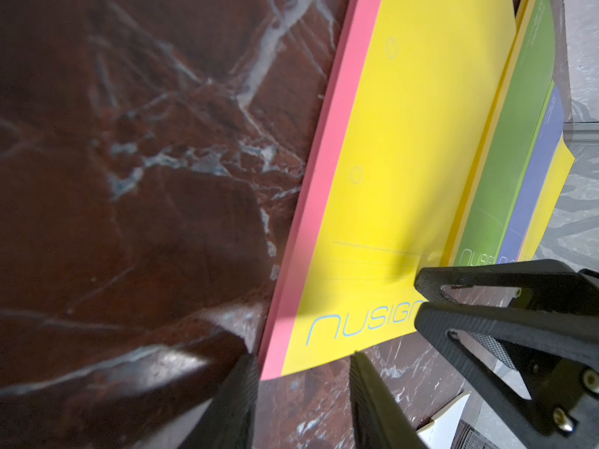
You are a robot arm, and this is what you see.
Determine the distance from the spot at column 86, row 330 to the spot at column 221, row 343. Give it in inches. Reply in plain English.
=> About 1.5 in apart.
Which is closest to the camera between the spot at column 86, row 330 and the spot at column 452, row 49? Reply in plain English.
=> Going with the spot at column 86, row 330.
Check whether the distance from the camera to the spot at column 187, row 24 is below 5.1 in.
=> Yes.
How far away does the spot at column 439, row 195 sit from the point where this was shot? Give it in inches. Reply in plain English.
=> 6.2 in or so.
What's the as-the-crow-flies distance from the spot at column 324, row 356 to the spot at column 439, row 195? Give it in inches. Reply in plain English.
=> Roughly 4.5 in in a straight line.
